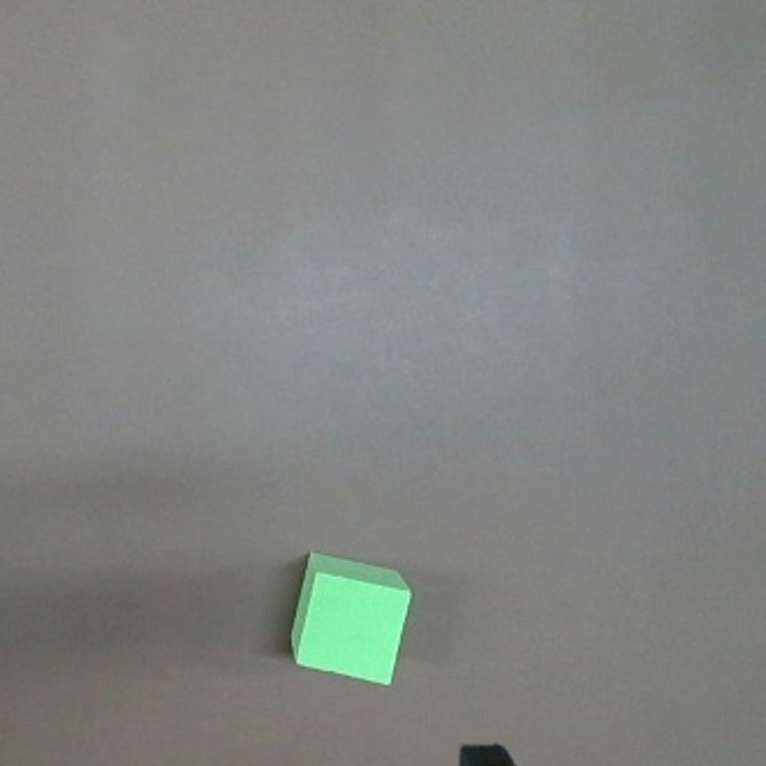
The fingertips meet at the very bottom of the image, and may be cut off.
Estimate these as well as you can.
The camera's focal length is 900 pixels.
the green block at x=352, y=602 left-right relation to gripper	right
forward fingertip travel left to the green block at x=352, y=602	37 cm
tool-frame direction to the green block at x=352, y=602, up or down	down
